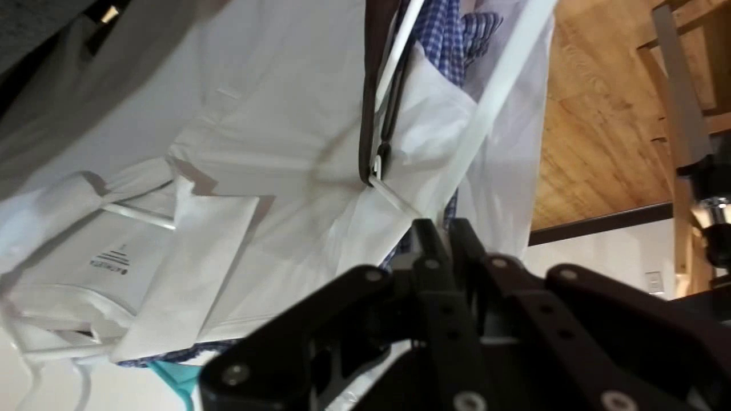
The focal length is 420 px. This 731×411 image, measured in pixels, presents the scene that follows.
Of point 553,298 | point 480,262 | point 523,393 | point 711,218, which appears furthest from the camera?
point 711,218

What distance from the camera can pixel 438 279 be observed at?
0.398 feet

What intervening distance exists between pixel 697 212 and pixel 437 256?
430 mm

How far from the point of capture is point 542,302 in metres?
0.101

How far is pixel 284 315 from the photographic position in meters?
0.104

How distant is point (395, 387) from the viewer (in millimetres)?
84

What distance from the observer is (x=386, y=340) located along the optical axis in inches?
4.88

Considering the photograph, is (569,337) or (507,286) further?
(507,286)

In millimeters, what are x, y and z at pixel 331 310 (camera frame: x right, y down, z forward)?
(-9, 26, 106)

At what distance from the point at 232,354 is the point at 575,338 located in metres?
0.073

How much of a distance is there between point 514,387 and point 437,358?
1.7 cm

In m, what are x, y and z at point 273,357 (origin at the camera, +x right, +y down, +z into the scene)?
(-0.020, 0.032, 0.090)

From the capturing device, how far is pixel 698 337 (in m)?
0.094

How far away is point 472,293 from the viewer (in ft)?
0.460

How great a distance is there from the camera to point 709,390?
0.089 meters

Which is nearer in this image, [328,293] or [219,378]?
[219,378]
